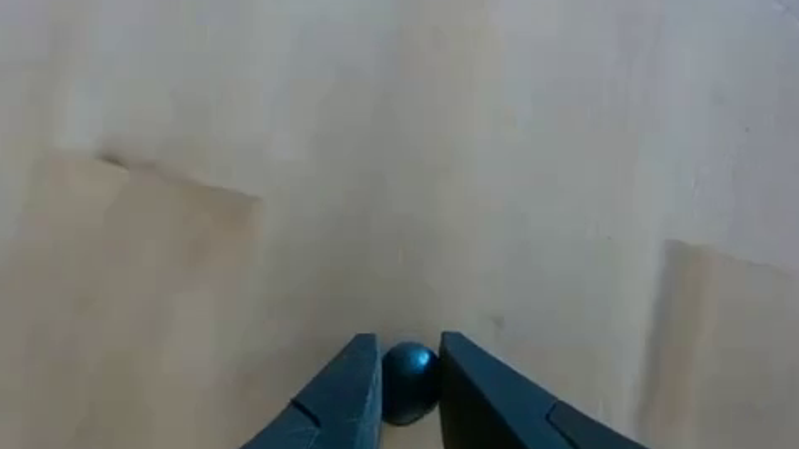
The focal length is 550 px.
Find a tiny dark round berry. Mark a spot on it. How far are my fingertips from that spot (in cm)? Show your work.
Where the fingertips would meet: at (421, 366), depth ≈ 10.9 cm
Tiny dark round berry: at (409, 389), depth ≈ 10.0 cm
Ahead = object depth − fingertip depth = 10.0 − 10.9 = -0.9 cm
Right of the fingertips ≈ -0.3 cm
Down from the fingertips ≈ 0.3 cm
Total distance = √(ahead² + right² + down²) = √((-0.9)² + (-0.3)² + 0.3²) = 1.0 cm
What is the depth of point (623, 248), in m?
0.123
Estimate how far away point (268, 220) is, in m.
0.115
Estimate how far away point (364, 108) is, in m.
0.119
